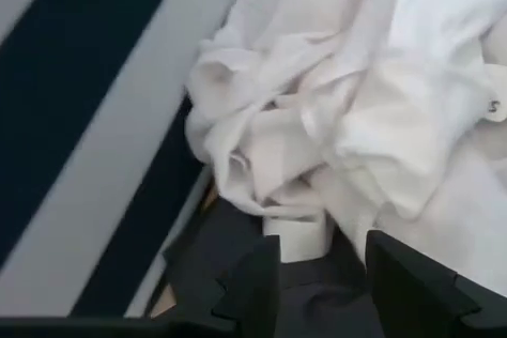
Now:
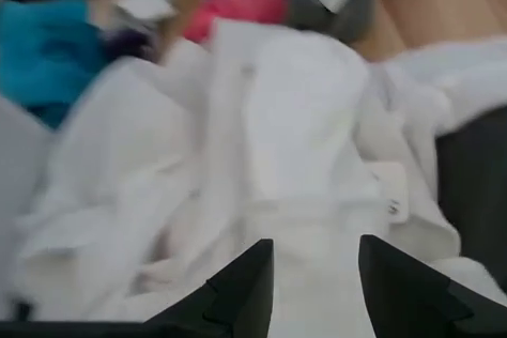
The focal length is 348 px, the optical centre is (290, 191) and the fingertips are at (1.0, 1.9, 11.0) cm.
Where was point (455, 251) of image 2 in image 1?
out of view
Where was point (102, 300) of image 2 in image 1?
[241, 109]
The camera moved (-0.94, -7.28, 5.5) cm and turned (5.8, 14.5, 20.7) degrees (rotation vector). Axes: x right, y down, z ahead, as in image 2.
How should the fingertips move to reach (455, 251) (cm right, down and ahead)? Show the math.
Same point in image 1: out of view, so can't triangulate
Depth ~ 18.1 cm
Right of the camera = (x - centre x) * depth / focal length = (455 - 290) * 18.1 / 348 = 8.6 cm
Down from the camera = (y - centre y) * depth / focal length = (251 - 191) * 18.1 / 348 = 3.1 cm
Offset = (right, down, depth) - fingertips = (8.6, 3.1, 18.1) - (1.0, 1.9, 11.0) = (7.6, 1.2, 7.1) cm
Between the fingers? no
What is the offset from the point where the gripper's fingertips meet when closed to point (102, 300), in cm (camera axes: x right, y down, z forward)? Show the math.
Same point in image 1: (241, 109)
Lens distortion: small
Without the rotation = (241, 109) rotated by (-5.8, -14.5, -20.7) degrees = (127, 180)
Disparity in y = 180 - 300 = -120 px
Pixels from centre = 180 - 191 = -11 px
Depth = (focal length * move down - pixels from centre * move ahead) / disparity = (348 * (-7.28) - (-11) * 5.5) / (-120) = (-2533.44 - (-60.5)) / (-120) = -2472.94 / (-120) = 20.6 cm
Right of the camera ~ -11.3 cm
Down from the camera ~ 6.5 cm
Offset = (right, down, depth) - fingertips = (-11.3, 6.5, 20.6) - (1.0, 1.9, 11.0) = (-12.3, 4.6, 9.6) cm
Between the fingers? no
